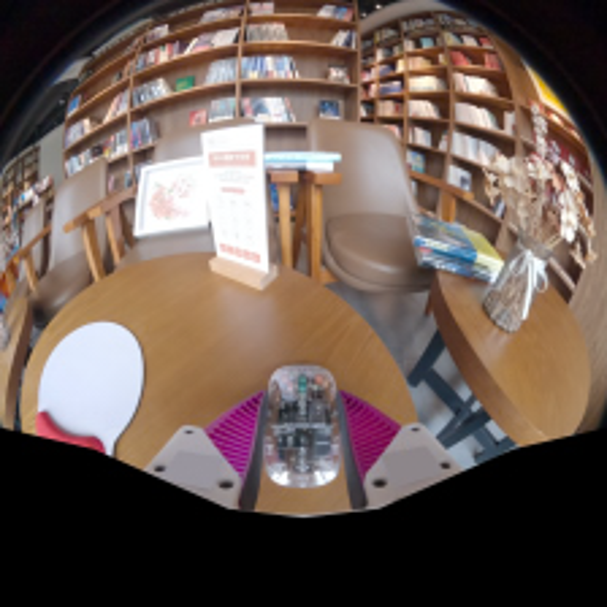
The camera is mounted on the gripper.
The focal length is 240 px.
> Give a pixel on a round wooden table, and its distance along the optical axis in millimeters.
(218, 331), 267 millimeters
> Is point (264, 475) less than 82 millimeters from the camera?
No.
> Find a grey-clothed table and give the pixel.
I don't see the grey-clothed table anywhere in the frame.
